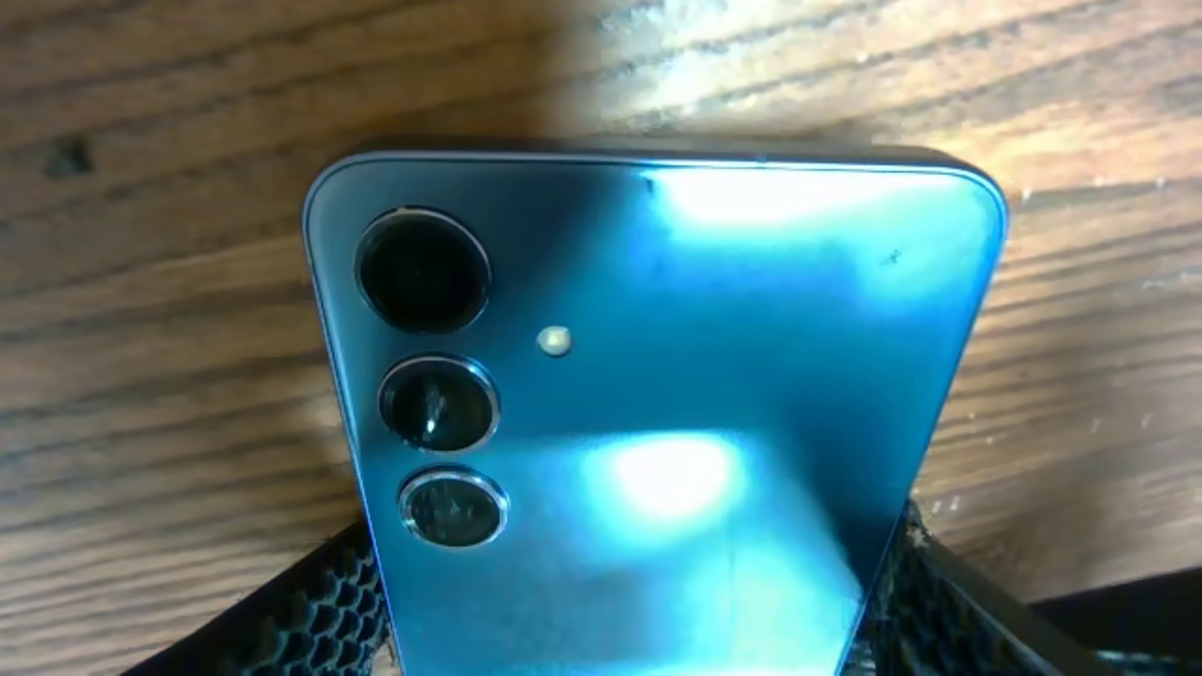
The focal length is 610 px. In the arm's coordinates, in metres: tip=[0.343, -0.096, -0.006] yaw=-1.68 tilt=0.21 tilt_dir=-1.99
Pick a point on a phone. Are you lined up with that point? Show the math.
Phone: at (648, 329)
Where the gripper would land: (596, 555)
Gap right in the picture ≈ 0.005 m
Gap up in the picture ≈ 0.043 m
Picture right, in the arm's axes = (cos(yaw), sin(yaw)) = (cos(-1.68), sin(-1.68)) = (-0.109, -0.994)
Picture up, in the arm's axes = (-sin(yaw), cos(yaw)) = (0.994, -0.109)
Move = gap right * picture right + gap up * picture up = 0.005 * (-0.109, -0.994) + 0.043 * (0.994, -0.109) = (0.042, -0.010) m
Goal = tip + move = (0.343, -0.096) + (0.042, -0.010) = (0.385, -0.106) m
Length of the move = sqrt(0.042^2 + (-0.010)^2) = 0.043 m
Lined up (within 0.02 m)? 0.043 >= 0.02, so no
